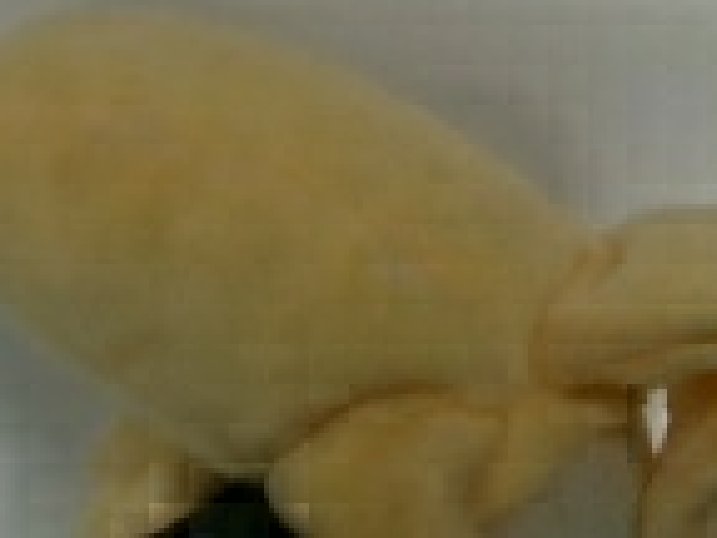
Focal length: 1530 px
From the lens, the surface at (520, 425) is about 16.4 cm away.
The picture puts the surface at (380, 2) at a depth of 18.2 cm.
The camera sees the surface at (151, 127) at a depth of 16.9 cm.
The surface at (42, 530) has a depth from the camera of 18.3 cm.
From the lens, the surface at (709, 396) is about 16.5 cm away.
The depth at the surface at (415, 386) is 16.6 cm.
